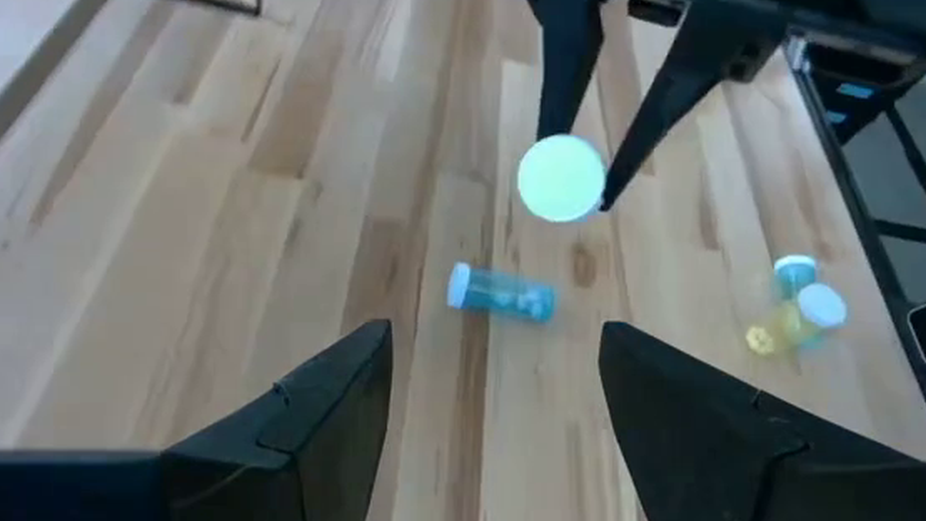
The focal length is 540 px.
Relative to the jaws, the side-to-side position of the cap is 2.3cm to the right.
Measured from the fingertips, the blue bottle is 22.1cm away.
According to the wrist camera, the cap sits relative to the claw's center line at 1.8cm up.
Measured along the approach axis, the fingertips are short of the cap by 7.4cm.
